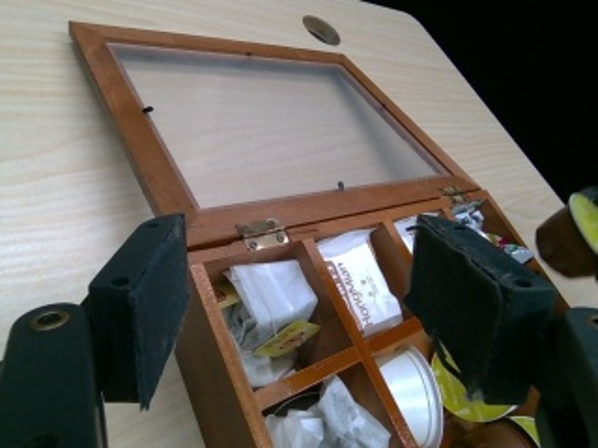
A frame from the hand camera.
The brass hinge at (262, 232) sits 19.6 cm from the camera.
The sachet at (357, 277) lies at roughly 23.2 cm from the camera.
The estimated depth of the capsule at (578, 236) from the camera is 23.9 cm.
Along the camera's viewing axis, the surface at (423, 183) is 29.8 cm out.
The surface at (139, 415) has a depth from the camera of 17.2 cm.
